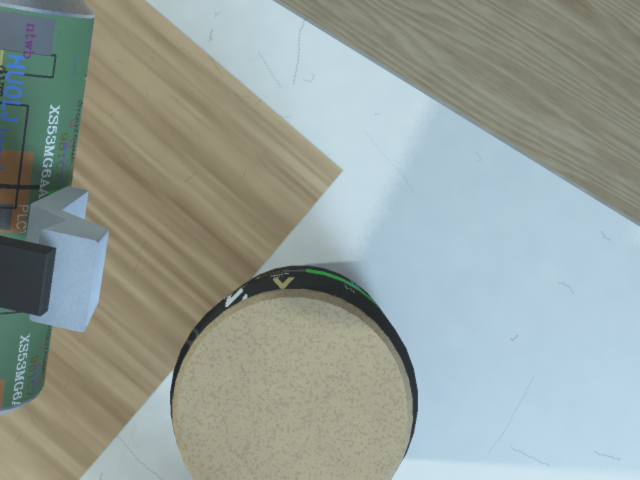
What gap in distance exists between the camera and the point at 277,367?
32.6 centimetres

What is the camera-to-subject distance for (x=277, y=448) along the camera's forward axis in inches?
12.85

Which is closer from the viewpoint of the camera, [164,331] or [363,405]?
[363,405]

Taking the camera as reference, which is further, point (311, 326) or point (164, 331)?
point (164, 331)

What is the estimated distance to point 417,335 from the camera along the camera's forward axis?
458 millimetres

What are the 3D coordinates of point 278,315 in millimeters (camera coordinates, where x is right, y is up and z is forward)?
(-14, -25, 326)

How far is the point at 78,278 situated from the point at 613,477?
304 mm

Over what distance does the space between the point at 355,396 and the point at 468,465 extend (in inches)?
6.07

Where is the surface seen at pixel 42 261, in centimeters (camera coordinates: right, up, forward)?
(-6.9, -0.5, 24.5)

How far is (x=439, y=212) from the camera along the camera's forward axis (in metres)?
0.457

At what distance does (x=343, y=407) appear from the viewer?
0.326m

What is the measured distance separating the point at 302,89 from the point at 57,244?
0.226 m

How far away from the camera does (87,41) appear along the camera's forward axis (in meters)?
0.302

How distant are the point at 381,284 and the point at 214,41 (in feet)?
0.447

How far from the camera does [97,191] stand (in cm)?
45.7

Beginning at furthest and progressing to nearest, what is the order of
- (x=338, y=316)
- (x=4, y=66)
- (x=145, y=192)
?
(x=145, y=192) > (x=338, y=316) > (x=4, y=66)

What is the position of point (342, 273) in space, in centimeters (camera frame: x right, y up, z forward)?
(1.0, -1.6, 45.8)

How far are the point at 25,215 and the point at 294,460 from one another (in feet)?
0.384

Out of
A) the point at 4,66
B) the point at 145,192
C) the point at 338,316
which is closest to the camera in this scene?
the point at 4,66

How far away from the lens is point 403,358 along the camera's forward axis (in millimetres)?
344

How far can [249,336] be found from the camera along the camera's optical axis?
1.069 feet

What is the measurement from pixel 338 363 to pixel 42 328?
97mm
